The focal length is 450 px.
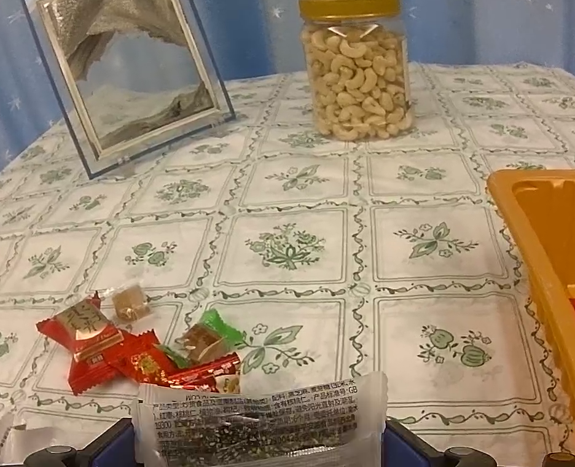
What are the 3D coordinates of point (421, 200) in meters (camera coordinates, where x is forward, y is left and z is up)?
(0.327, -0.097, 0.026)

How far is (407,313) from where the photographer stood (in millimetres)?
244

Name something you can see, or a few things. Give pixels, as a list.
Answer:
- clear sesame bar packet [261, 445]

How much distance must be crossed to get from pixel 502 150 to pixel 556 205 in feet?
0.56

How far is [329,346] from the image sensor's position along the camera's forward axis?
233 mm

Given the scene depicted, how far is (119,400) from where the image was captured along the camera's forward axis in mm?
222

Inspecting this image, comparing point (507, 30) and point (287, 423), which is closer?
point (287, 423)

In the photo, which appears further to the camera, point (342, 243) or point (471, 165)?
point (471, 165)

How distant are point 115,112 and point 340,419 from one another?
0.41 meters

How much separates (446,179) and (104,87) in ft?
1.10

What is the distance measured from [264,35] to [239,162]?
361 mm

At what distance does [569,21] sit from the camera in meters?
0.58

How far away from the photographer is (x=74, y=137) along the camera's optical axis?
423mm

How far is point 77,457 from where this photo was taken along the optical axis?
8.6 cm

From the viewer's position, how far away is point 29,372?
249 mm

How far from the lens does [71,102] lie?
0.41 meters

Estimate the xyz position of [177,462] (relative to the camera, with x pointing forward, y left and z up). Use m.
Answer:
(0.111, 0.030, -0.061)

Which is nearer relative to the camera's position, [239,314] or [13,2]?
[239,314]
